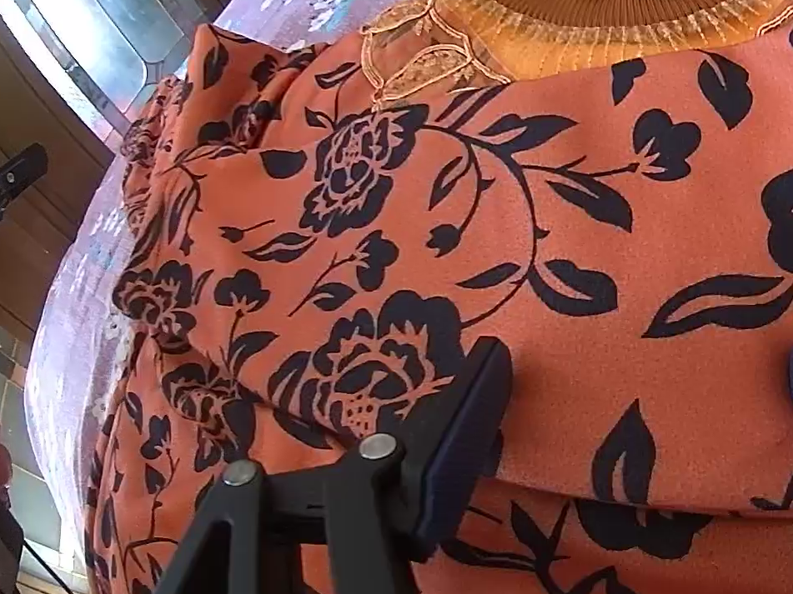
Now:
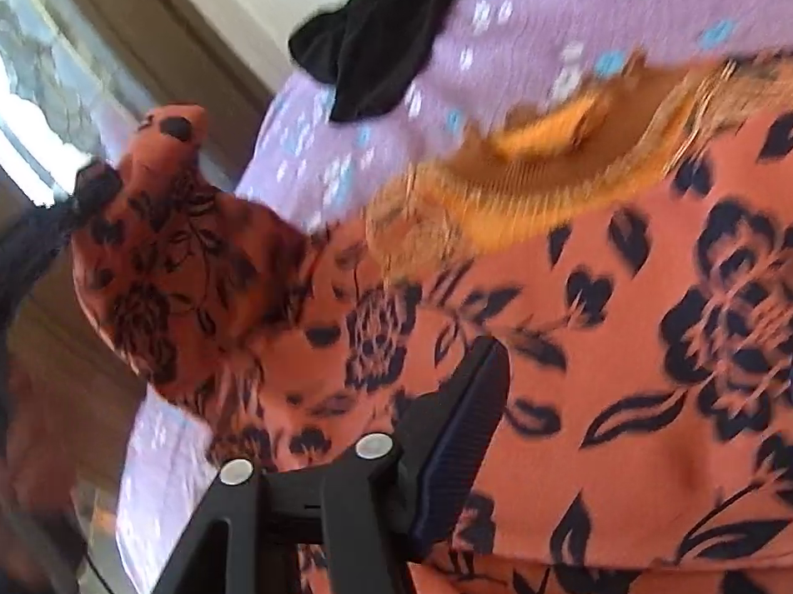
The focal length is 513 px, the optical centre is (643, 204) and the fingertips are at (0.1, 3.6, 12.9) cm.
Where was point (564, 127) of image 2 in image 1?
out of view
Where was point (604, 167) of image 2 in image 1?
[689, 13]
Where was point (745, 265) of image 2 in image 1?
out of view
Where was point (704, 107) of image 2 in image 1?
out of view
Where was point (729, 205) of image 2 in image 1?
out of view
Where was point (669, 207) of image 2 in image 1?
[781, 60]
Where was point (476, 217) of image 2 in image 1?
[512, 41]
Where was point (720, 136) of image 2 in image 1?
out of view
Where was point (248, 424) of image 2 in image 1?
[169, 259]
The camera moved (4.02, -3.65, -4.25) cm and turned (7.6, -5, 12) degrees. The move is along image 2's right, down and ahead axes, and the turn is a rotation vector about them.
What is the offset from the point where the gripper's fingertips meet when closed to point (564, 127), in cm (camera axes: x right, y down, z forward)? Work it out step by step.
In image 1: out of view, so can't triangulate
Estimated depth: about 26.3 cm
Right of the camera: about -4.2 cm
Down from the camera: about -4.1 cm
Offset = (right, down, depth) - fingertips = (-4.2, -4.1, 26.3) - (0.1, 3.6, 12.9) = (-4.3, -7.7, 13.4) cm
Between the fingers? no
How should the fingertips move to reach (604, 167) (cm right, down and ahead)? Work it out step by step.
In image 1: (689, 13)
Lens distortion: small
With the camera's turn undone = (689, 13) rotated by (-7.6, 5, -12) degrees = (699, 76)
Shift in x = 699 - 604 = 95 px
Pixels from centre = 699 - 643 = 56 px
Depth = (focal length * move right - pixels from centre * move ahead) / shift = (513 * 4.02 - 56 * (-4.25)) / 95 = (2062.26 - (-238)) / 95 = 2300.26 / 95 = 24.2 cm
Right of the camera = (x - centre x) * depth / focal length = (604 - 643) * 24.2 / 513 = -1.8 cm
Down from the camera = (y - centre y) * depth / focal length = (167 - 204) * 24.2 / 513 = -1.7 cm
Offset = (right, down, depth) - fingertips = (-1.8, -1.7, 24.2) - (0.1, 3.6, 12.9) = (-1.9, -5.3, 11.3) cm
Between the fingers? no
